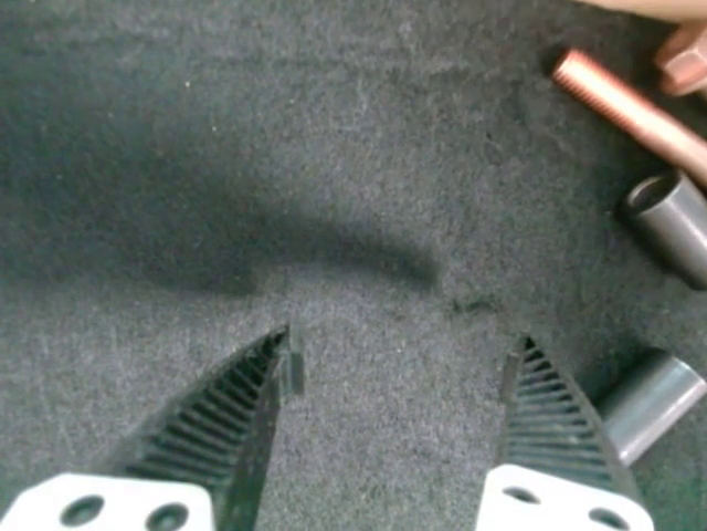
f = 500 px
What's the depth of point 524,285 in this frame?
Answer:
I'd estimate 0.142 metres.
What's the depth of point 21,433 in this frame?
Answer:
I'd estimate 0.143 metres.
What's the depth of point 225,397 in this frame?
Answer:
I'd estimate 0.099 metres.
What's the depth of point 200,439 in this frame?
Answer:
I'd estimate 0.088 metres.
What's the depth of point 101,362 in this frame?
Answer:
I'd estimate 0.140 metres.
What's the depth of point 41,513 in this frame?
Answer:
I'd estimate 0.068 metres.
